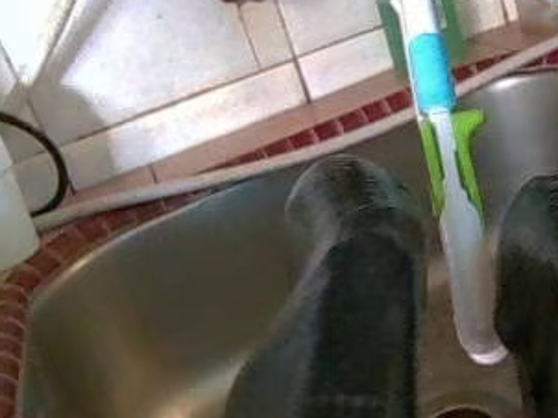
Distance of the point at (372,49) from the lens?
60.4 centimeters
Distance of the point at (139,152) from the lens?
58.0 centimeters
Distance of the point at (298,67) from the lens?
59.4 centimeters
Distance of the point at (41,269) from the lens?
47.5 centimeters
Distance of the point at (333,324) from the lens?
6.6 centimeters
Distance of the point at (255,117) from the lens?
59.5 centimeters
